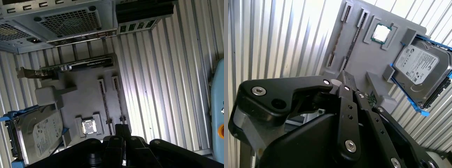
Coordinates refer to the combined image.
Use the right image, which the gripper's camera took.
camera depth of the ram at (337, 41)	13 inches
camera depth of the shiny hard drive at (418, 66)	10 inches
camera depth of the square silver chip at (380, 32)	12 inches
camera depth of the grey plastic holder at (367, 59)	14 inches
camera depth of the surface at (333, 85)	5 inches
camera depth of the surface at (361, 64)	14 inches
